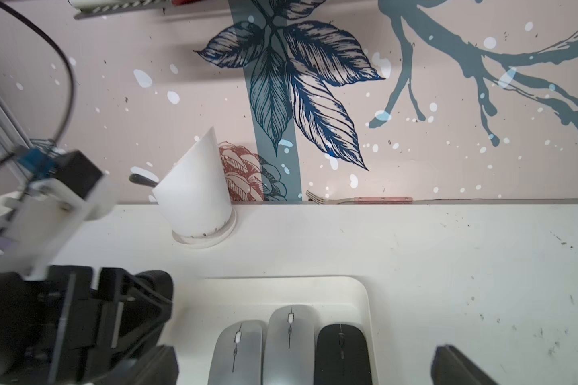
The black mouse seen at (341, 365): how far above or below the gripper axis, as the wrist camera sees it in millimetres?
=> 182 mm down
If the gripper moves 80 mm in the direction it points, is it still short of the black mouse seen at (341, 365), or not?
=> yes
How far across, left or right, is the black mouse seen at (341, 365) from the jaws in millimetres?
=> 42 mm right
